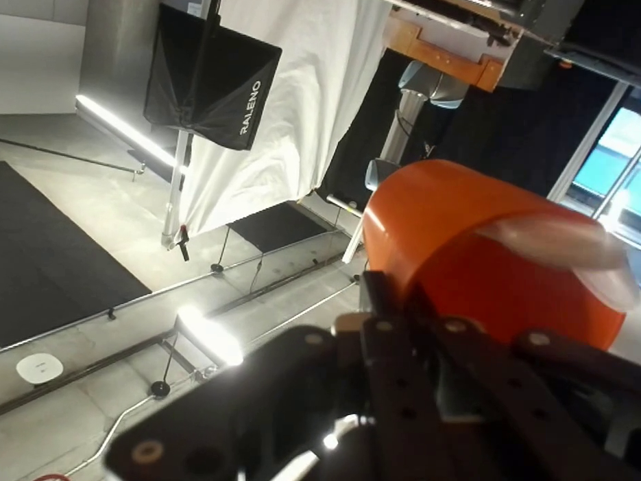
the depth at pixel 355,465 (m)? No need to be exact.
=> 0.08 meters
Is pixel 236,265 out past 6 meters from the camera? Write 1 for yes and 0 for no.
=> 0
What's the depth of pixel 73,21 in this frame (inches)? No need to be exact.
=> 215 inches
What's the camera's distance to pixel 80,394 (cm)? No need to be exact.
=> 298 centimeters
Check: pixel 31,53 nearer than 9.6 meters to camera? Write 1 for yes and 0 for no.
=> 1
